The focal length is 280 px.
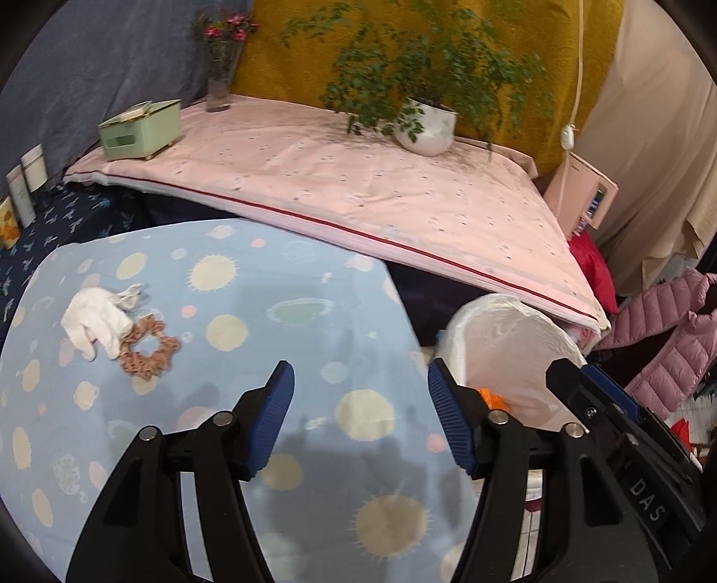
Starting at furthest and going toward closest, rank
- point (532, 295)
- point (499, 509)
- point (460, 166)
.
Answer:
point (460, 166) > point (532, 295) > point (499, 509)

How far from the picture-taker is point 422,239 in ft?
1.203

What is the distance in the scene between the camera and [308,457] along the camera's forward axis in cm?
19.7

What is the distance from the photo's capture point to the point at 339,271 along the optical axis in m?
0.347

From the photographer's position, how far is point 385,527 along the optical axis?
163 mm

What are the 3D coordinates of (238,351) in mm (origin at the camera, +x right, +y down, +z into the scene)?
(-120, 59, 251)

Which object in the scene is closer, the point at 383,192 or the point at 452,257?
the point at 452,257

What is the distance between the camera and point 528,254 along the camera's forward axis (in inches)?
16.22

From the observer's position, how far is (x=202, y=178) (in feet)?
1.246

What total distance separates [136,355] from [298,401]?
0.581ft

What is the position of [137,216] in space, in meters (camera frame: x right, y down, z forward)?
(-0.595, -0.200, 0.540)

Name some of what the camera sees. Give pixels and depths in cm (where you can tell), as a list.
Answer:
- pink jacket (672, 332)
- crumpled white tissue (96, 321)
- green box (138, 125)
- blue spotted tablecloth (278, 292): 30.9 cm
- brown scrunchie (149, 352): 22.2 cm
- white-lined trash bin (506, 332): 37.3 cm

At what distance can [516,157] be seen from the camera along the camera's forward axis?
2.452ft

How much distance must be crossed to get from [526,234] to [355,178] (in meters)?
0.355

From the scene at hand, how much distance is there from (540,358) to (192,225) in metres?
0.580

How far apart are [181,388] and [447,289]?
1.202ft

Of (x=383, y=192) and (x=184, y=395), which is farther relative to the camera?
(x=383, y=192)

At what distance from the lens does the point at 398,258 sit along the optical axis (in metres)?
0.370
